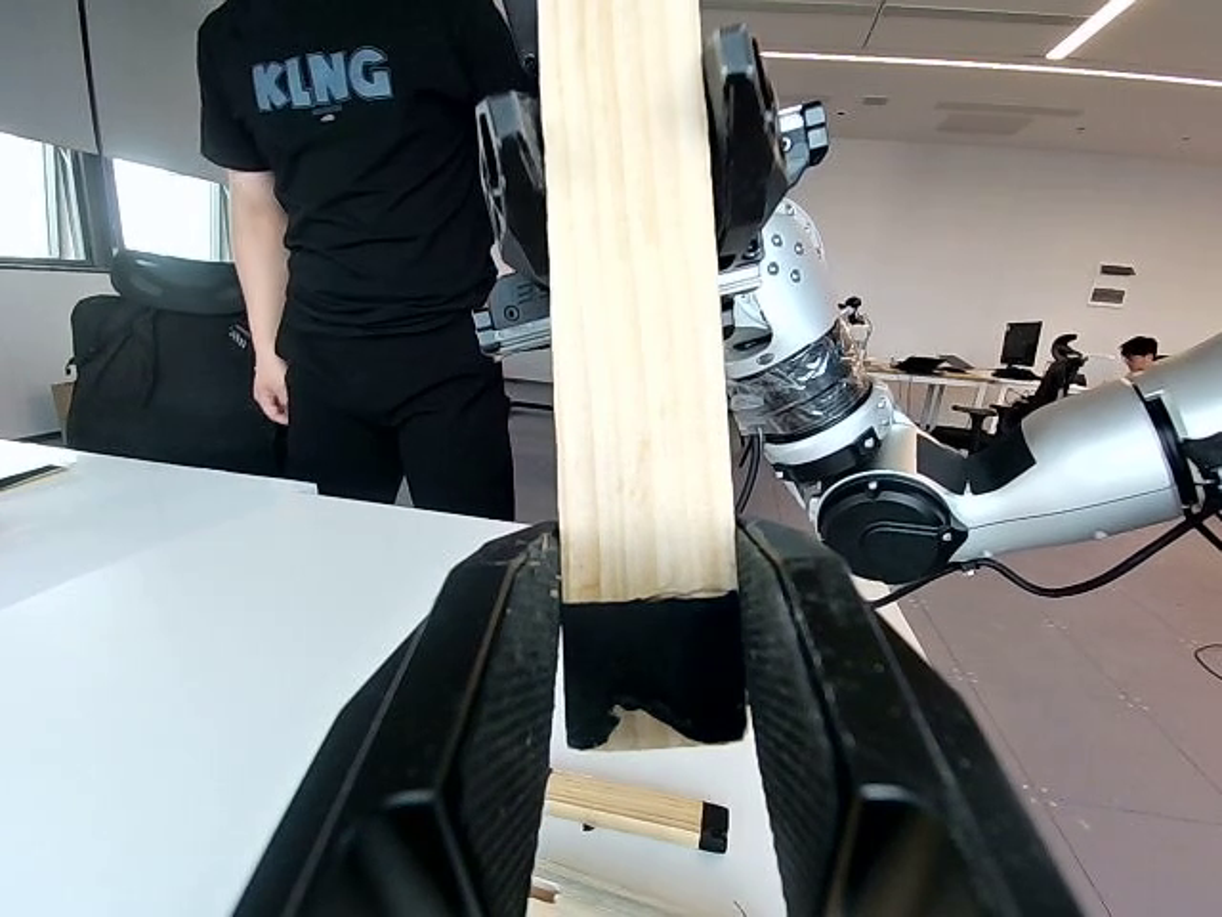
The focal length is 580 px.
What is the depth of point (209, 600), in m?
0.516
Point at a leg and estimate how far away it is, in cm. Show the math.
Pixel: (340, 453)
Edges: (287, 435), (396, 439)
Span in pixels = √((396 - 287)² + (439 - 435)²) = 109 px
Physical span ≈ 17.4 cm
Distance = focal length × physical span / span in pixels = 580 × 17.4 / 109 = 92.6 cm
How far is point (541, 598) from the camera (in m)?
0.085
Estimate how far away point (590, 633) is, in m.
0.095
